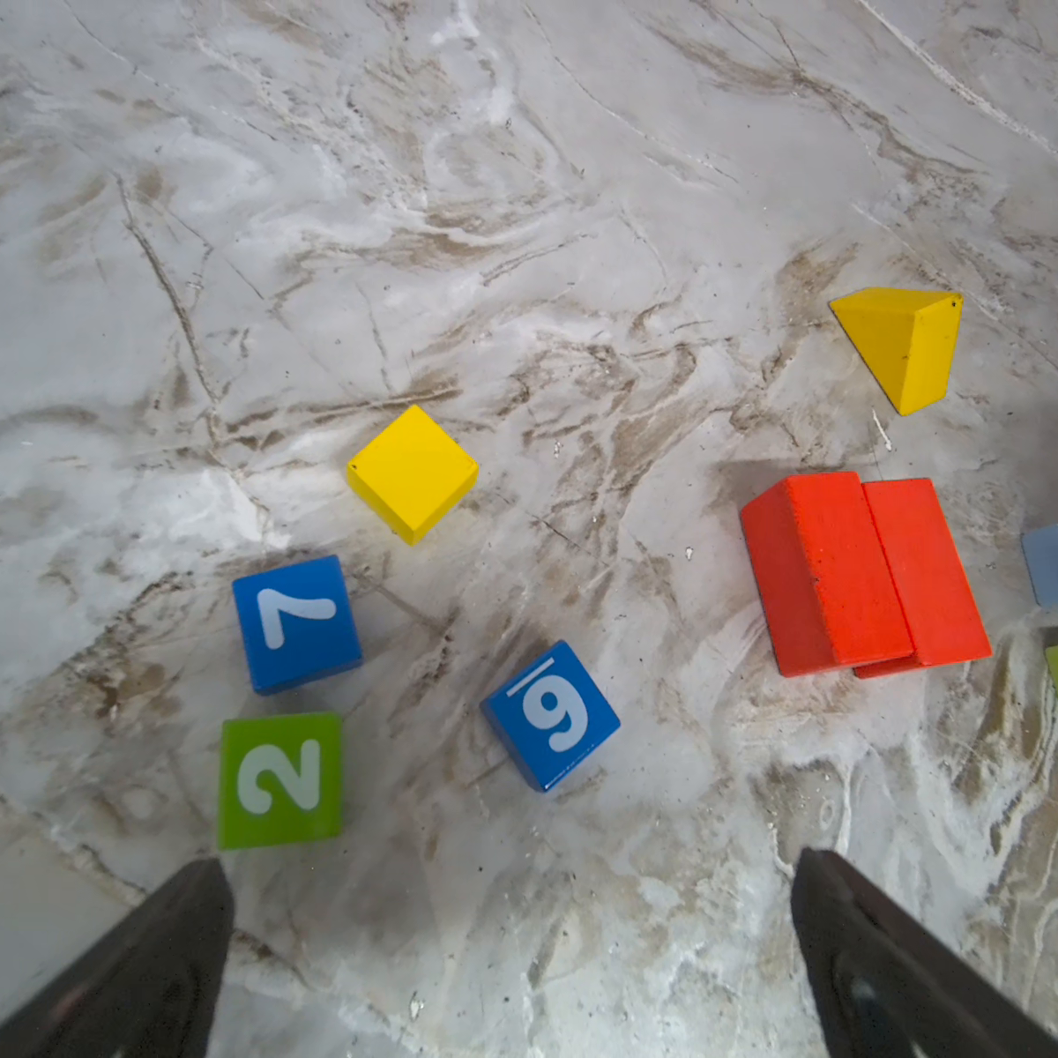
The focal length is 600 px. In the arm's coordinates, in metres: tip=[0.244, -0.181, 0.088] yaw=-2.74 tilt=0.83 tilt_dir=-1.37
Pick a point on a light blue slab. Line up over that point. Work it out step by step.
Light blue slab: pixel (1052, 545)
Going straight down, the gripper lands at: (448, 850)
Offset right in the picture ≈ 0.246 m
Offset up in the picture ≈ 0.104 m
Picture right, in the arm's axes = (cos(yaw), sin(yaw)) = (cos(-2.74), sin(-2.74)) = (-0.920, -0.391)
Picture up, in the arm's axes = (-sin(yaw), cos(yaw)) = (0.391, -0.920)
Move = offset right × picture right + offset up × picture up = 0.246 × (-0.920, -0.391) + 0.104 × (0.391, -0.920) = (-0.186, -0.192) m
New position = tip + move = (0.244, -0.181) + (-0.186, -0.192) = (0.058, -0.373) m
Length of the move = √((-0.186)² + (-0.192)²) = 0.267 m
Lined up already (within 0.02 m)? 0.267 ≥ 0.02, so no
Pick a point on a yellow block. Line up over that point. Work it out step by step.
Yellow block: pixel (412, 475)
Going straight down, the gripper lands at: (448, 850)
Offset right in the picture ≈ -0.017 m
Offset up in the picture ≈ 0.103 m
Picture right, in the arm's axes = (cos(yaw), sin(yaw)) = (cos(-2.74), sin(-2.74)) = (-0.920, -0.391)
Picture up, in the arm's axes = (-sin(yaw), cos(yaw)) = (0.391, -0.920)
Move = offset right × picture right + offset up × picture up = -0.017 × (-0.920, -0.391) + 0.103 × (0.391, -0.920) = (0.056, -0.088) m
New position = tip + move = (0.244, -0.181) + (0.056, -0.088) = (0.300, -0.269) m
Length of the move = √(0.056² + (-0.088)²) = 0.104 m
Lined up already (within 0.02 m)? 0.104 ≥ 0.02, so no
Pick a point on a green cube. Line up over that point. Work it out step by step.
Green cube: pixel (282, 762)
Going straight down, the gripper lands at: (448, 850)
Offset right in the picture ≈ -0.046 m
Offset up in the picture ≈ 0.023 m
Picture right, in the arm's axes = (cos(yaw), sin(yaw)) = (cos(-2.74), sin(-2.74)) = (-0.920, -0.391)
Picture up, in the arm's axes = (-sin(yaw), cos(yaw)) = (0.391, -0.920)
Move = offset right × picture right + offset up × picture up = -0.046 × (-0.920, -0.391) + 0.023 × (0.391, -0.920) = (0.051, -0.003) m
New position = tip + move = (0.244, -0.181) + (0.051, -0.003) = (0.295, -0.184) m
Length of the move = √(0.051² + (-0.003)²) = 0.051 m
Lined up already (within 0.02 m)? 0.051 ≥ 0.02, so no
